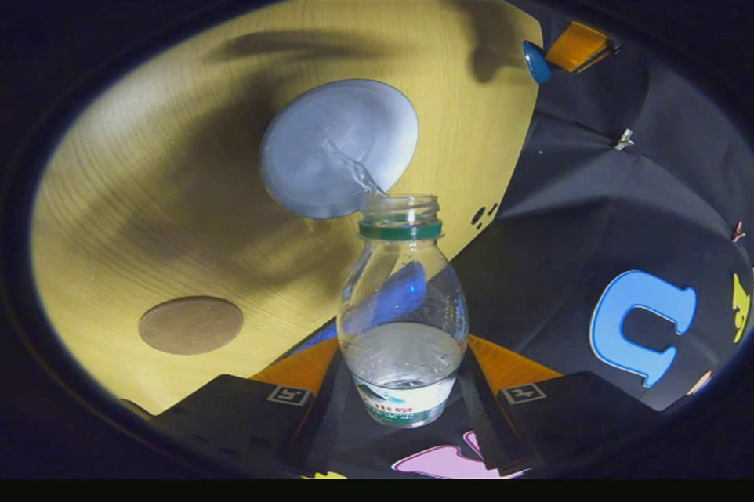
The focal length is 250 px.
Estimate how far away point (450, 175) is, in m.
0.30
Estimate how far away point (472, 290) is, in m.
0.53
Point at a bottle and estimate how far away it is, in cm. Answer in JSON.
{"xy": [403, 311], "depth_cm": 9.3}
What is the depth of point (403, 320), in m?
0.09
